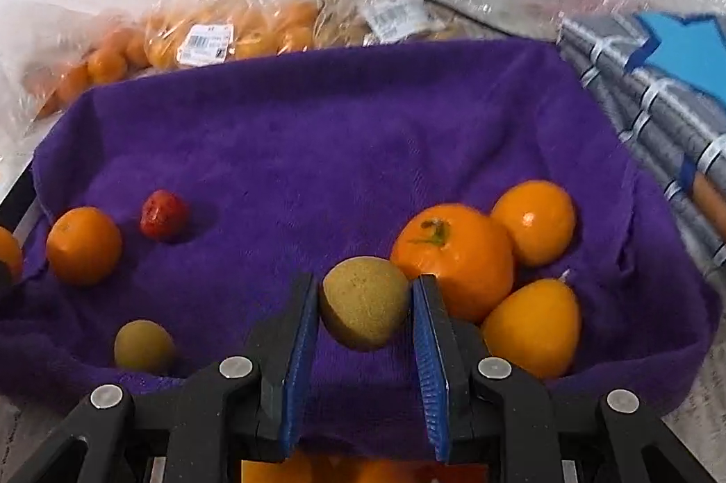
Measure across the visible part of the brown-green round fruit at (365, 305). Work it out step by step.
Actual size ≈ 2.6 cm
Edges: (365, 256), (365, 351)
Size in pixels = 351 − 256 = 95 px
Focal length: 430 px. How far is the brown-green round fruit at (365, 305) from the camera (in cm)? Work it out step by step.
Depth = focal length × actual size / size in pixels = 430 × 2.6 / 95 = 11.8 cm
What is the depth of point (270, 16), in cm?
31.7
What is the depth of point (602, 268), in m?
0.142
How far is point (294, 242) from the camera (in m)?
0.185
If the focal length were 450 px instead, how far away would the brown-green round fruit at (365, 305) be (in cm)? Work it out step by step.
Depth = focal length × actual size / size in pixels = 450 × 2.6 / 95 = 12.3 cm
